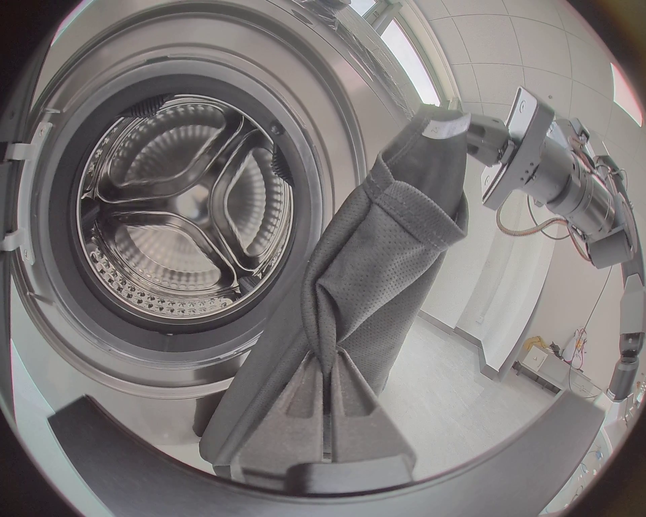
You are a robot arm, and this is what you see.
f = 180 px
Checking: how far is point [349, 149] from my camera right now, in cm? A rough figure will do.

Maybe 19 centimeters.

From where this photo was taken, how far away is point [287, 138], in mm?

Maybe 152 millimeters.

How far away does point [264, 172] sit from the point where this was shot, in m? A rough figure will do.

Approximately 0.43 meters.

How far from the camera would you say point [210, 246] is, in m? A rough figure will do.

I'd say 0.39 meters.

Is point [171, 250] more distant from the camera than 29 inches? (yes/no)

no

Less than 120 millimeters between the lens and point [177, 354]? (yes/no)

no

